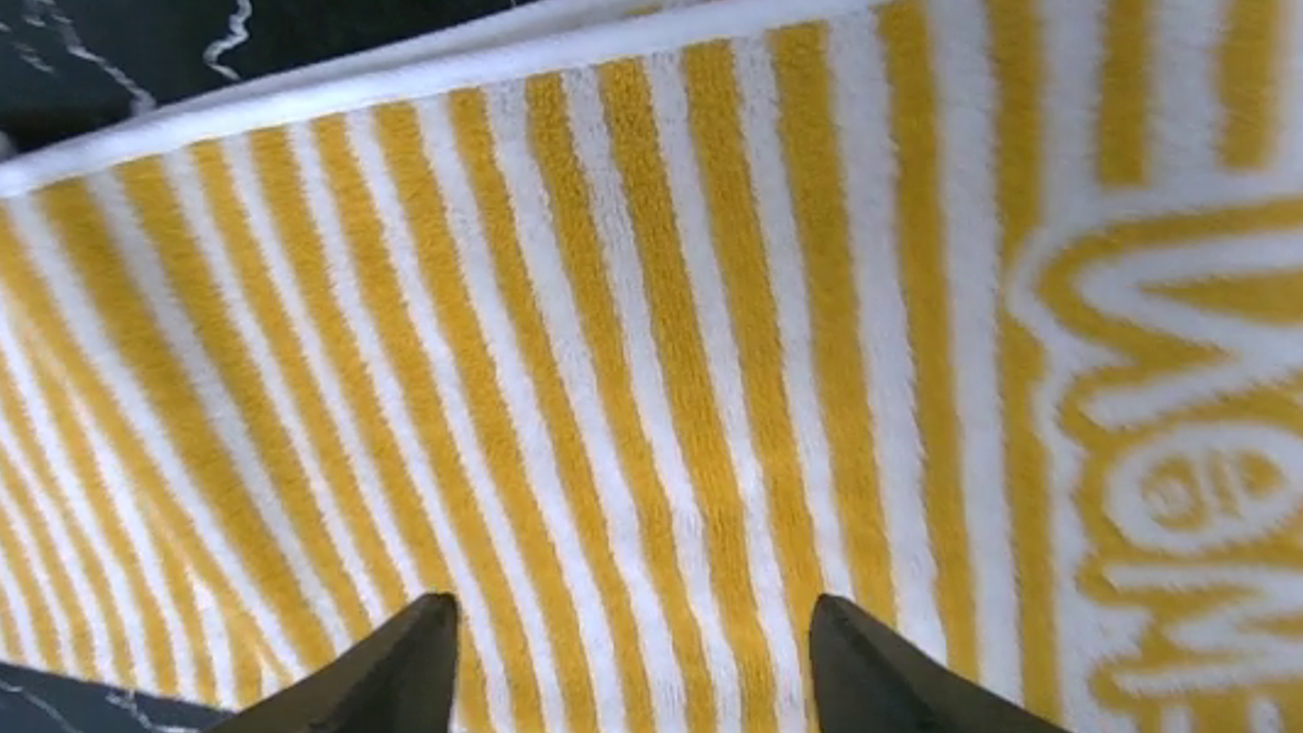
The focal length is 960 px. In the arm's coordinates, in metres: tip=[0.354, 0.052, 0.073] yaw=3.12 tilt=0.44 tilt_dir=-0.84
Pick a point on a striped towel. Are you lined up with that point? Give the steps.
Striped towel: at (930, 262)
Where the gripper would land: (730, 431)
Offset right in the picture ≈ 0.035 m
Offset up in the picture ≈ 0.041 m
Picture right, in the arm's axes = (cos(yaw), sin(yaw)) = (cos(3.12), sin(3.12)) = (-1.000, 0.022)
Picture up, in the arm's axes = (-sin(yaw), cos(yaw)) = (-0.022, -1.000)
Move = offset right · picture right + offset up · picture up = 0.035 · (-1.000, 0.022) + 0.041 · (-0.022, -1.000) = (-0.036, -0.040) m
New position = tip + move = (0.354, 0.052) + (-0.036, -0.040) = (0.318, 0.012) m
Distance to move = √((-0.036)² + (-0.040)²) = 0.054 m
Lined up (within 0.02 m)? 0.054 ≥ 0.02, so no
